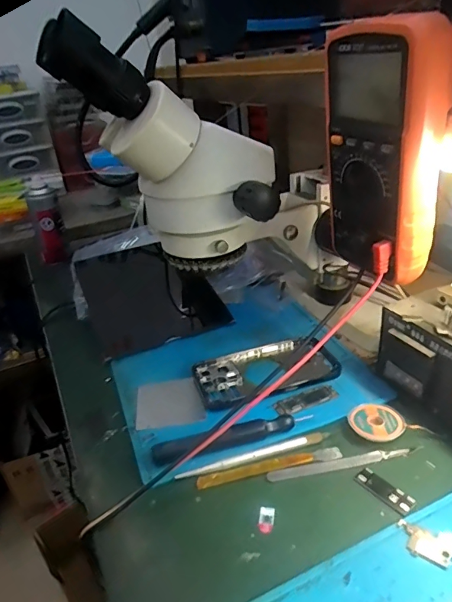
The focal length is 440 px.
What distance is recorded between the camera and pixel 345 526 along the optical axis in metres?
0.32

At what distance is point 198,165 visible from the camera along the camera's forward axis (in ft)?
1.20

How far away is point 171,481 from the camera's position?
0.36 meters

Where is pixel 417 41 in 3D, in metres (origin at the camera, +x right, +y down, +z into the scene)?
(0.110, -0.149, 0.253)

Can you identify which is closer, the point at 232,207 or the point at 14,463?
the point at 232,207

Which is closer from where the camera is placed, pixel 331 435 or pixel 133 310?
pixel 331 435

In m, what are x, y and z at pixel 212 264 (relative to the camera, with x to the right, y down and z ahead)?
(-0.014, -0.036, 0.431)

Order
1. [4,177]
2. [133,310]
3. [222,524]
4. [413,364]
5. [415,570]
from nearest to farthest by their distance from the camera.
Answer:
[415,570] < [222,524] < [413,364] < [133,310] < [4,177]

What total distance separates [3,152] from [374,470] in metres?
0.99

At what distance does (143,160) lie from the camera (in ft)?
1.14

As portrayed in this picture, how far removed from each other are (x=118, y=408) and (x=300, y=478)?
187mm

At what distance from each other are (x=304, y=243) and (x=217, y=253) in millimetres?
109

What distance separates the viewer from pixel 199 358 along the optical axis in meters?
0.48

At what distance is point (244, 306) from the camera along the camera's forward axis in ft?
1.94

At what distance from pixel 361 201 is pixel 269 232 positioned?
123mm

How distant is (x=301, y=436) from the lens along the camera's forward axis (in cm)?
38.7

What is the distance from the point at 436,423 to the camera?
1.294ft

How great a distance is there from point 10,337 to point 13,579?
1.991 feet

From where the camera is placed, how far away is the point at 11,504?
1166 mm

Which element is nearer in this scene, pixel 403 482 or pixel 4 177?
pixel 403 482

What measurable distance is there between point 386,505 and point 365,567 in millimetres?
52

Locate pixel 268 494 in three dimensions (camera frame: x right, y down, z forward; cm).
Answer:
(3.3, 14.9, 34.8)

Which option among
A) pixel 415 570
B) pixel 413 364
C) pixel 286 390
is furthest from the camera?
pixel 286 390
